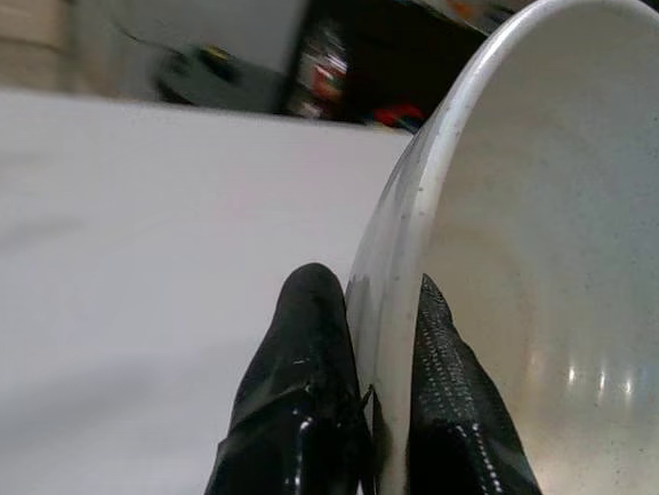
**Point (x=401, y=240) or the round white speckled ceramic bowl at (x=547, y=266): which one is farther away from the camera? Return JSON.**
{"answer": "round white speckled ceramic bowl at (x=547, y=266)"}

**Quick one: depth of point (x=639, y=324) (inches)? Return JSON.**
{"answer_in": 5.7}

**Please report the distance between the lens and point (x=50, y=424). Answer in inches. Return JSON.**
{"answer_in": 8.0}

